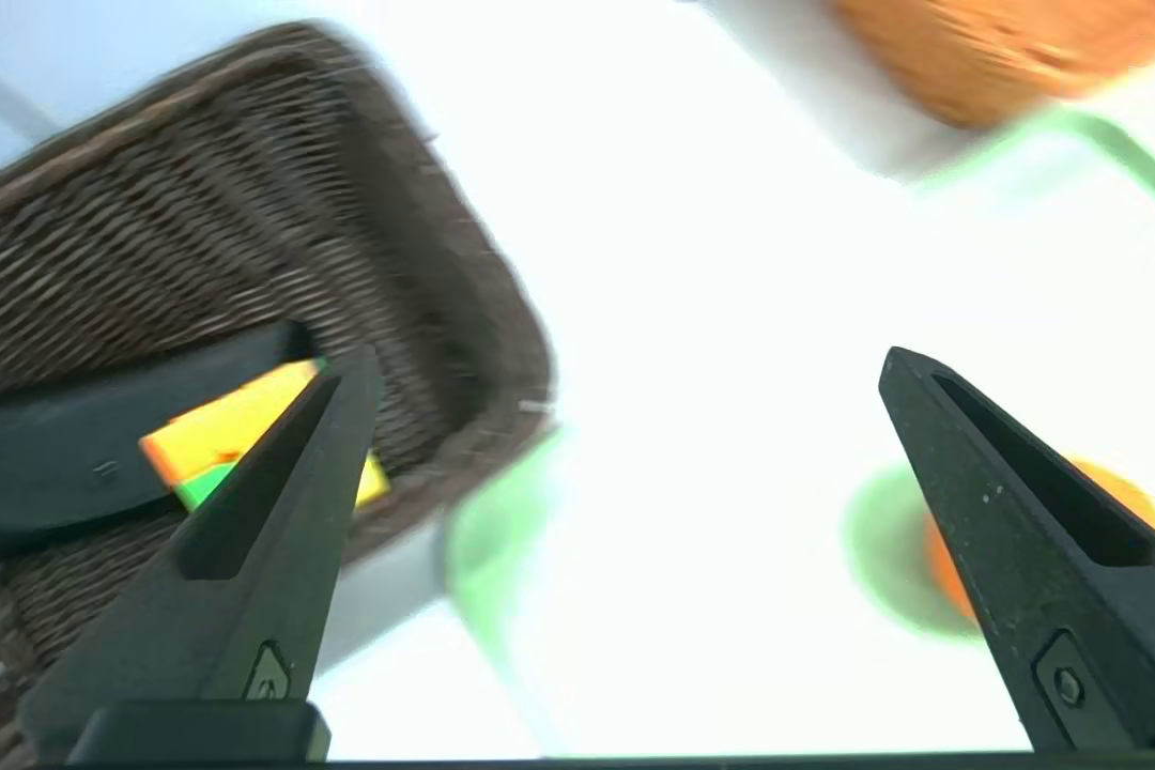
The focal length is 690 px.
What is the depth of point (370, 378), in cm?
11.9
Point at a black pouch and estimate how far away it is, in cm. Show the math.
Pixel: (58, 449)
Edges: (97, 374), (133, 519)
Size in the image = sqrt((133 - 97)^2 + (519 - 374)^2) = 149 px
Actual size: about 6.3 cm
Distance from the camera = focal length * actual size / size in the image = 690 * 6.3 / 149 = 29.2 cm
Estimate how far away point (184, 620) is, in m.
0.068
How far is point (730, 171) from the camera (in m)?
0.356
